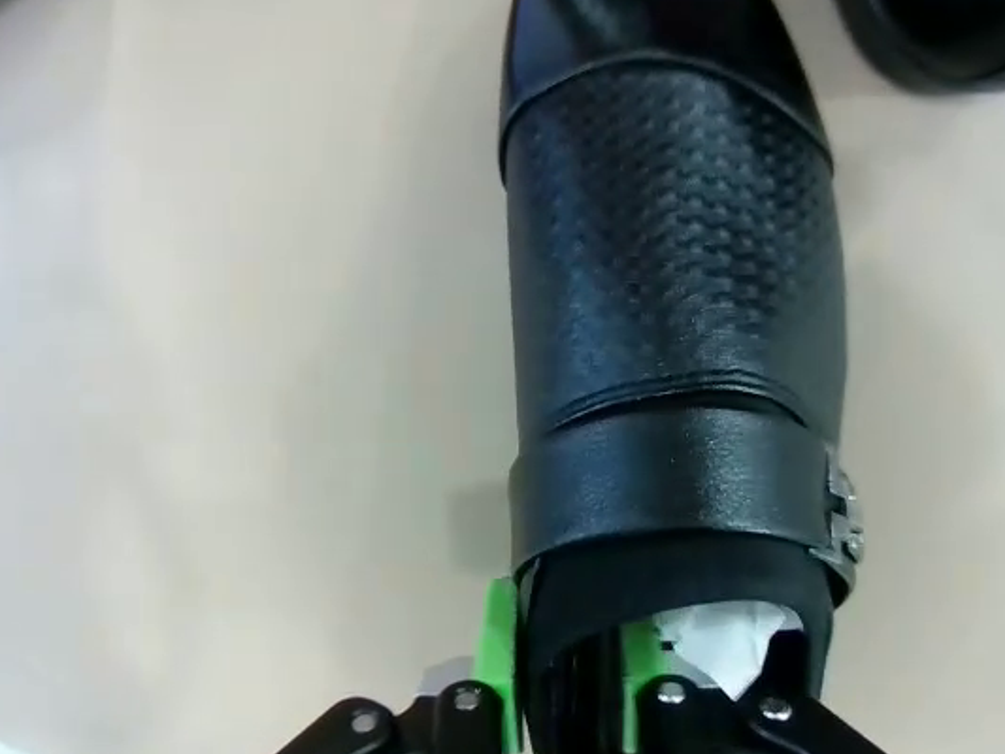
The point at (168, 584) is 0 mm above the work surface.
